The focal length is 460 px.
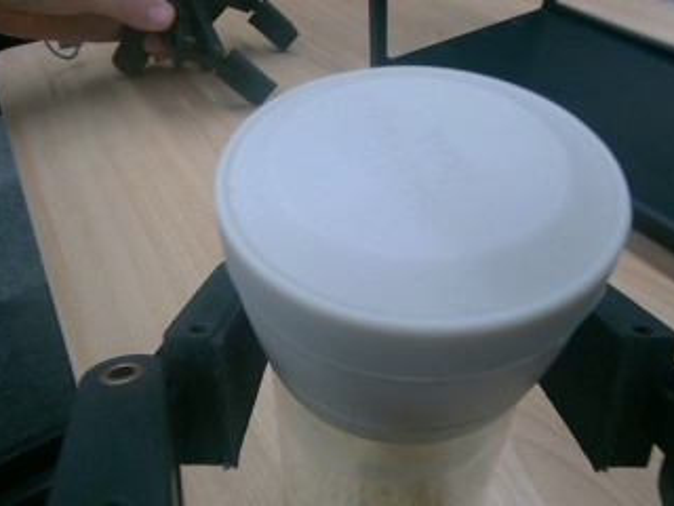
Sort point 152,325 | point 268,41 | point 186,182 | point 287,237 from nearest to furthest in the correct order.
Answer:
point 287,237 < point 152,325 < point 186,182 < point 268,41

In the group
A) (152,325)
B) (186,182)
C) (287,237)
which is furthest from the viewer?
(186,182)

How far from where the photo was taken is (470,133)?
0.236 feet

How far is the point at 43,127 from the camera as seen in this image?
333 mm

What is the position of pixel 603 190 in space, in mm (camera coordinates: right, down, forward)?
(38, -9, 63)

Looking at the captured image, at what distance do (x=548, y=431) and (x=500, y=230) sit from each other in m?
0.133

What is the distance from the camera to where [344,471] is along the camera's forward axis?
80 millimetres

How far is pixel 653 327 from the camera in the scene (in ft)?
0.230

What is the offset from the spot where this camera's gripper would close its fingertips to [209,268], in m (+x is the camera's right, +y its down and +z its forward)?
(-0.075, -0.001, 0.114)

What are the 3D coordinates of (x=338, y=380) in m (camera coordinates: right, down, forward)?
(0.000, 0.017, 0.061)

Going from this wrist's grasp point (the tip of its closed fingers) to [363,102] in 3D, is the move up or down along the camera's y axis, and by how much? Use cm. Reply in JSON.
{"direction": "up", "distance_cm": 3.4}

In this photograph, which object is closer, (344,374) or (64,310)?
(344,374)

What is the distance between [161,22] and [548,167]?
32.4 centimetres

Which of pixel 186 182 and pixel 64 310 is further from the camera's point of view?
pixel 186 182

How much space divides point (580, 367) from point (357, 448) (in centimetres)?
4.2

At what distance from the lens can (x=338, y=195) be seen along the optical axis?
2.53 inches

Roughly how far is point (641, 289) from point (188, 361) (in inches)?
8.17

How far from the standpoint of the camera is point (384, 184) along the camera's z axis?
0.214ft

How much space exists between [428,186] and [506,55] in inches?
14.13

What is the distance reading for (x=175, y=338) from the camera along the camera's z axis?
71 millimetres

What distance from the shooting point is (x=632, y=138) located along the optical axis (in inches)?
10.83

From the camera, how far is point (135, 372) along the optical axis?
67 mm

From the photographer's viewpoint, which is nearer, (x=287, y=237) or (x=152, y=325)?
(x=287, y=237)

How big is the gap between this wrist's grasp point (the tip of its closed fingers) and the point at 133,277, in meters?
0.158

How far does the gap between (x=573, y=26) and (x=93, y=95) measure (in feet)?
1.349

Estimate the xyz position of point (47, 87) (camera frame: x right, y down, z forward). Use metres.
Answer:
(-0.236, -0.135, 0.379)

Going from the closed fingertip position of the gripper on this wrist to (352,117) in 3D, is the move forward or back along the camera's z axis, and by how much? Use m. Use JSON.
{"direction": "back", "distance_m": 0.036}
